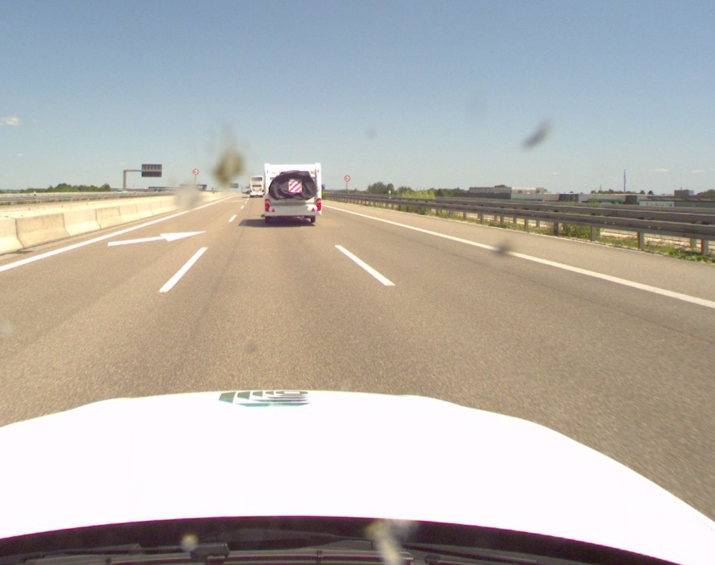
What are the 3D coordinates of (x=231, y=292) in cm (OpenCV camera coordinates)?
(-188, 16, 795)

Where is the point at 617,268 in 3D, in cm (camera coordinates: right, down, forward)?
(461, -35, 1122)

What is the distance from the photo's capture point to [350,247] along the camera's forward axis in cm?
1431

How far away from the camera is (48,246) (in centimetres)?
1375

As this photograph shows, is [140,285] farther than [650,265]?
No

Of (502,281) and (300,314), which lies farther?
(502,281)

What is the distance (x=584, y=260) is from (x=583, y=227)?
283 inches

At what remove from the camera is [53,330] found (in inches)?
221

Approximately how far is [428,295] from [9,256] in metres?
9.57

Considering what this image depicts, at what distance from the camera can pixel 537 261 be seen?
1207 cm

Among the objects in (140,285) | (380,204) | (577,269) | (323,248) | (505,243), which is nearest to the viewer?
(140,285)

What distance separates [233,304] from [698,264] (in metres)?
9.27

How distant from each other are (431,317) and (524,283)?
2.98 m

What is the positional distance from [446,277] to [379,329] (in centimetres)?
374

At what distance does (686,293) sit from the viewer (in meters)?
8.75

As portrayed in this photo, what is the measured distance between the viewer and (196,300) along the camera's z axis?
7486 millimetres

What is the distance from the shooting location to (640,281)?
9.78 meters

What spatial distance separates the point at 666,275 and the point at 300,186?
12.4m

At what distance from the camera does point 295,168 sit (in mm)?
20428

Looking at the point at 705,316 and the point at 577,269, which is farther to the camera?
the point at 577,269

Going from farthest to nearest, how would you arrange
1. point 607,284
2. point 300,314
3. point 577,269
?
point 577,269
point 607,284
point 300,314

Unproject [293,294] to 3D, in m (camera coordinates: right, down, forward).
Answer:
(-0.95, 0.16, 7.85)

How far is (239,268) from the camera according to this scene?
10383 mm
